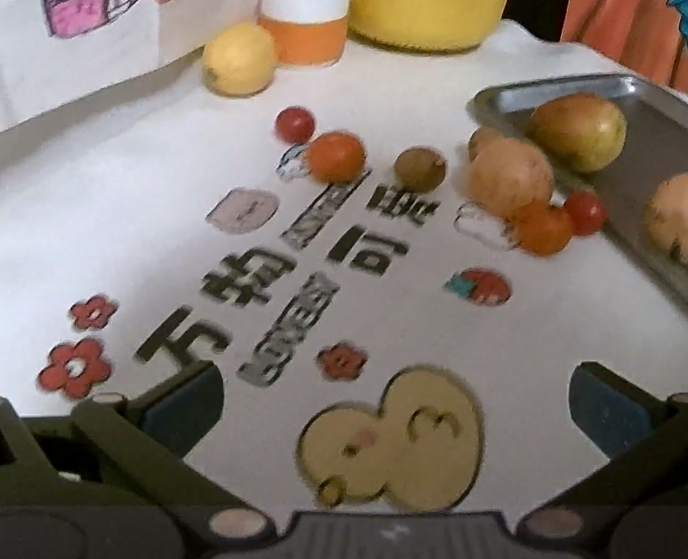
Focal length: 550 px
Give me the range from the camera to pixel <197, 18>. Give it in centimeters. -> around 35.5 cm
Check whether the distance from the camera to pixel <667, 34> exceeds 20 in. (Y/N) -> Y
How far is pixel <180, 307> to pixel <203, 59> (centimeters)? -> around 22.4 cm
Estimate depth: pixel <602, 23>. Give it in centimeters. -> around 71.6 cm
